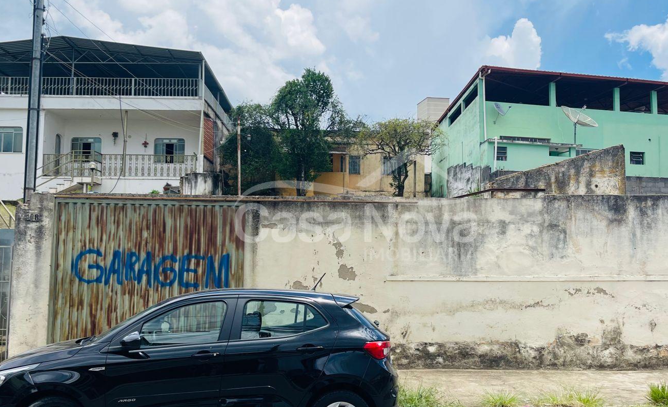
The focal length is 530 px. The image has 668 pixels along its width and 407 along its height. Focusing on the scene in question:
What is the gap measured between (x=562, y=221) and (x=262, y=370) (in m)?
6.13

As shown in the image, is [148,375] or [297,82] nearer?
[148,375]

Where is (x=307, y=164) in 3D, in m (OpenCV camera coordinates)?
(-1.25, -1.86, 25.41)

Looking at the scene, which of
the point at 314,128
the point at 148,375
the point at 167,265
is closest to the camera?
the point at 148,375

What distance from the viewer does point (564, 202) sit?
29.3 feet

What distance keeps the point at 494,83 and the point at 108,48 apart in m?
16.9

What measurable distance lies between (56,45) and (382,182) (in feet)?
54.5

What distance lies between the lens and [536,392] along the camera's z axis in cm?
737

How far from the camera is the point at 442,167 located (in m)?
30.2

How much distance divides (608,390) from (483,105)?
54.3ft

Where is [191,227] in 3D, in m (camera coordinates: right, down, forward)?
(-2.28, 0.38, 8.71)

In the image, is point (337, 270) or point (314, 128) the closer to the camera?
point (337, 270)

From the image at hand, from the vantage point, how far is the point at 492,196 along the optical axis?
9.26 metres

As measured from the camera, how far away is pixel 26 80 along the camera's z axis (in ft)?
84.8

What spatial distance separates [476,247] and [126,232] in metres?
5.70

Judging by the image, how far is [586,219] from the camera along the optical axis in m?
8.92

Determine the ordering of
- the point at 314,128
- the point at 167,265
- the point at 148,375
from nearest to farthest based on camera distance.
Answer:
the point at 148,375
the point at 167,265
the point at 314,128

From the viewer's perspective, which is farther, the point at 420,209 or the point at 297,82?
the point at 297,82

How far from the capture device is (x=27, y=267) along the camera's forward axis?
8.54m

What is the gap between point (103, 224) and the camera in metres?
8.68

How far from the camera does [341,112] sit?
26.2 meters

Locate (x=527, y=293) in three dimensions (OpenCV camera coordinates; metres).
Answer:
(3.26, 1.51, 8.83)

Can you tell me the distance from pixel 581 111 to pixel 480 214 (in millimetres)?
16479
